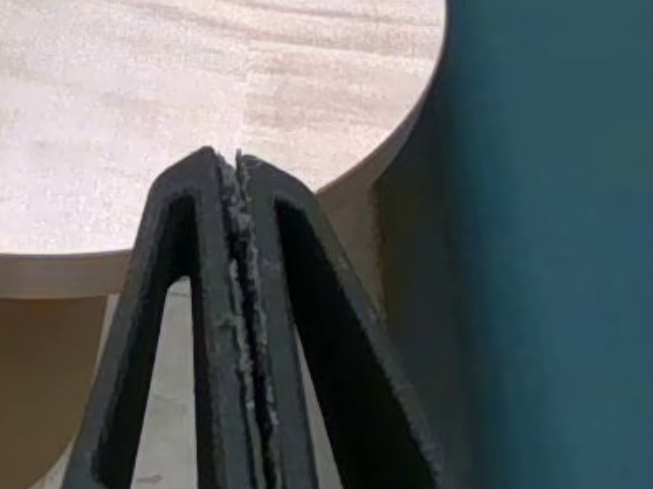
In this picture, how far from the camera is the spot at pixel (642, 390)?
a) 0.445m b) 0.630m
Answer:
b
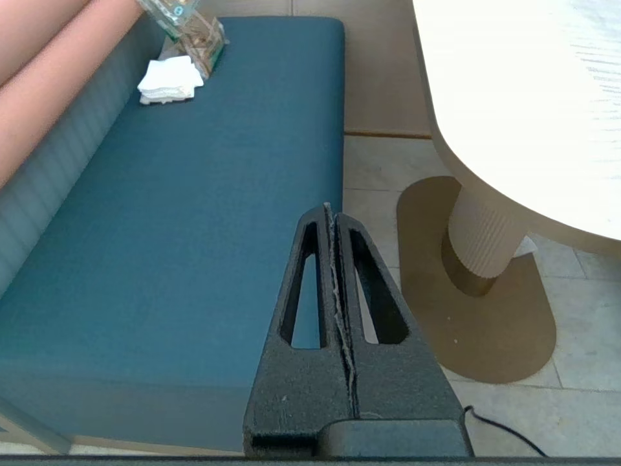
In this picture, how far from the camera is the spot at pixel (443, 207)?
a) 1.338m b) 0.651m
Answer:
a
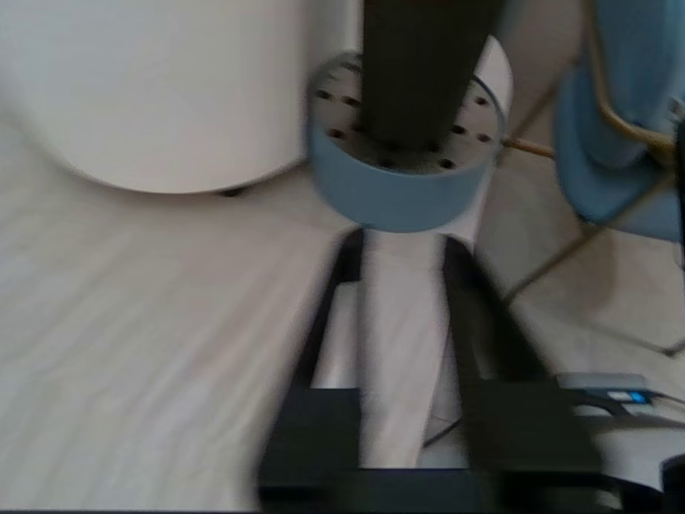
In this picture, how far from the camera is the spot at pixel (333, 152)?
a) 0.279m b) 0.434m
Answer:
a
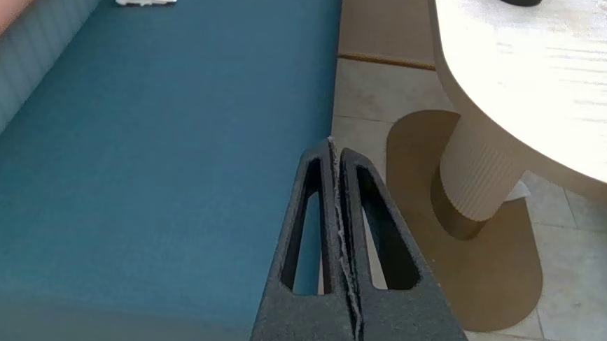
In this picture, how far from the camera is the spot at pixel (171, 202)?
a) 0.928m b) 0.457m c) 0.651m d) 1.322m
Answer:
c
